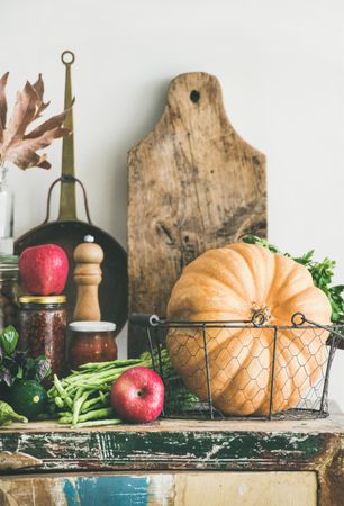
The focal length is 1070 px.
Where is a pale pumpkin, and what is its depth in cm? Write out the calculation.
Pixel: (247, 346)
Edges: (220, 247), (274, 412)
Size in the image = sqrt((274 - 220)**2 + (412 - 247)**2) = 174 px
Actual size ~ 26.3 cm
Depth = focal length * actual size / size in the image = 1070 * 26.3 / 174 = 161.7 cm
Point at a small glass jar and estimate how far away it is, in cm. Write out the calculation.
Pixel: (44, 328)
Edges: (36, 296), (59, 376)
Size in the image = sqrt((59 - 36)**2 + (376 - 296)**2) = 83 px
Actual size ~ 13.2 cm
Depth = focal length * actual size / size in the image = 1070 * 13.2 / 83 = 170.2 cm
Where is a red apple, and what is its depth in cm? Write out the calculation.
Pixel: (138, 395)
Edges: (129, 421), (146, 368)
Size in the image = sqrt((146 - 129)**2 + (421 - 368)**2) = 56 px
Actual size ~ 8.1 cm
Depth = focal length * actual size / size in the image = 1070 * 8.1 / 56 = 154.8 cm
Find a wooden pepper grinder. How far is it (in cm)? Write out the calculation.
Pixel: (88, 280)
Edges: (87, 319), (89, 235)
Size in the image = sqrt((89 - 87)**2 + (319 - 235)**2) = 84 px
Actual size ~ 14.5 cm
Depth = focal length * actual size / size in the image = 1070 * 14.5 / 84 = 184.7 cm
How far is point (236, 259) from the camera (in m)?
1.650
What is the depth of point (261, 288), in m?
1.641
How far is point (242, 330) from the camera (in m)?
1.617
